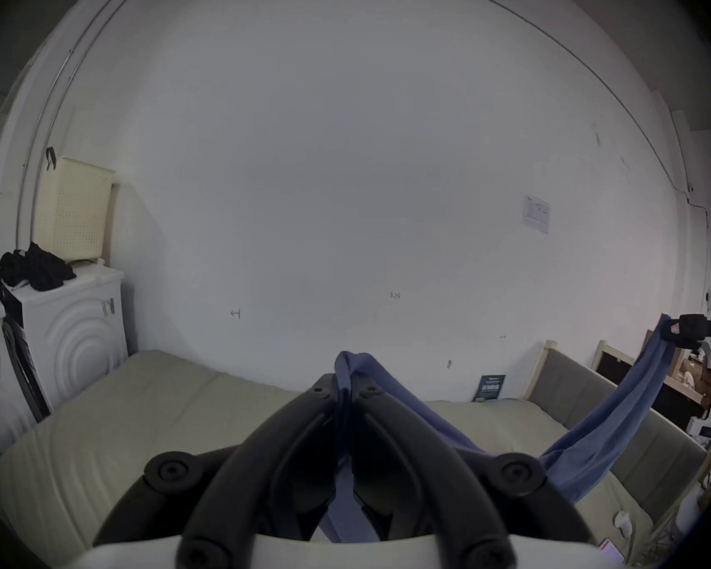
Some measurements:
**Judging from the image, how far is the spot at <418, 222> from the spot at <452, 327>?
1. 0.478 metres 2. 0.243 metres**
1. 0.478 metres

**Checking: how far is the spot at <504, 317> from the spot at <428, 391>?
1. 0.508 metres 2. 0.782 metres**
1. 0.508 metres

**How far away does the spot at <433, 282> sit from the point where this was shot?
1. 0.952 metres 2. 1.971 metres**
1. 0.952 metres

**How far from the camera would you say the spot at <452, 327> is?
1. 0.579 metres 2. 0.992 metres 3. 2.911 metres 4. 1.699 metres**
2. 0.992 metres

